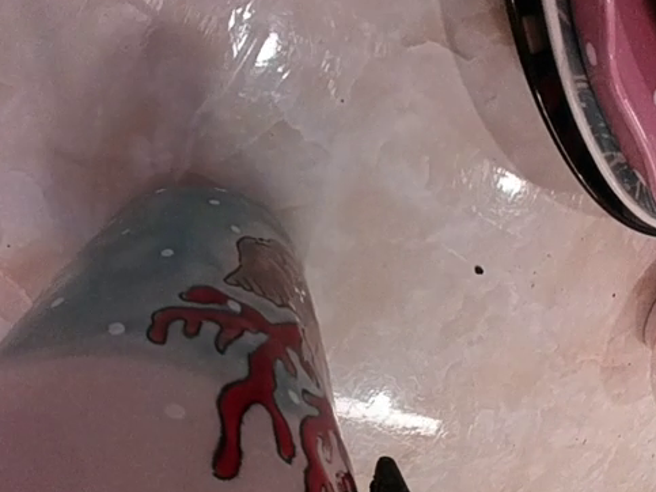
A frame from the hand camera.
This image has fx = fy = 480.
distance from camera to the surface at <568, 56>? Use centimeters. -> 11.8 cm from the camera.
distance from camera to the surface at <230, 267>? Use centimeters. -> 10.7 cm from the camera.
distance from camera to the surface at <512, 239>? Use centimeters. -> 19.7 cm from the camera.
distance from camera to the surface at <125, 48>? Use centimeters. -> 13.6 cm from the camera.
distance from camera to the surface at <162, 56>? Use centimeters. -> 14.0 cm from the camera.
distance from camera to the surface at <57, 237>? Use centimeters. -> 15.2 cm from the camera.
